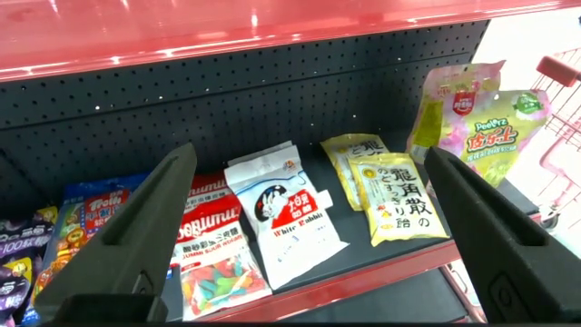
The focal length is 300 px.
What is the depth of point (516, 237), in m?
0.08
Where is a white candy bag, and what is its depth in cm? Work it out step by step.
Location: (269, 183)
Edge pixels: (253, 159), (310, 268)
Apparent size = sqrt((310 - 253)^2 + (268 - 159)^2) = 123 px
True size ≈ 21.1 cm
Distance from the camera = focal length * true size / apparent size = 300 * 21.1 / 123 = 51.5 cm
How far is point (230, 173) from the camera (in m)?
0.52
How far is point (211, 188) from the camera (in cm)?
54.3
